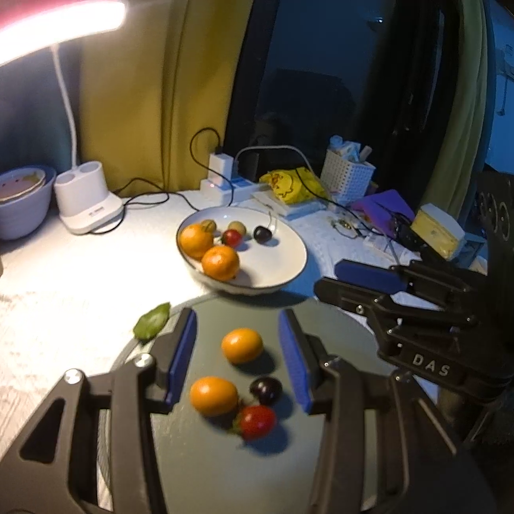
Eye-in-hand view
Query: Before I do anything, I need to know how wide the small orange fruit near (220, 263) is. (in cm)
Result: approximately 4.2 centimeters
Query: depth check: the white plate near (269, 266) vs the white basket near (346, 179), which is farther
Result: the white basket
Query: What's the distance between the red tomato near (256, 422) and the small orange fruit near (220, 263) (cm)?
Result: approximately 16.6 centimeters
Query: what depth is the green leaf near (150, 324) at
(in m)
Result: approximately 0.226 meters
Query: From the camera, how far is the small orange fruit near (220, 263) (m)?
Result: approximately 0.263 meters
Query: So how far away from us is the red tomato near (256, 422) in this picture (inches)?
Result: approximately 5.8 inches
